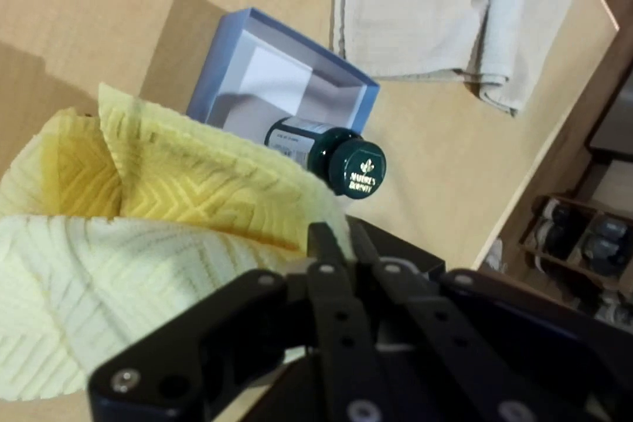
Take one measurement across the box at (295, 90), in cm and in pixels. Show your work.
Physical span ~ 13.4 cm
Edge pixels: (207, 57), (367, 118)
Span in the image = sqrt((367 - 207)**2 + (118 - 57)**2) = 171 px
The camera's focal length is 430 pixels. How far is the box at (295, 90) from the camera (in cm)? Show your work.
Distance = focal length * physical span / span in the image = 430 * 13.4 / 171 = 33.7 cm
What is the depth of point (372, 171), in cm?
29.1
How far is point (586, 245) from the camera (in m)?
1.745
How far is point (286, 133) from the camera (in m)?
0.341
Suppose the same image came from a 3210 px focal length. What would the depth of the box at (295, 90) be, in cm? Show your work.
Distance = focal length * physical span / span in the image = 3210 * 13.4 / 171 = 251.5 cm
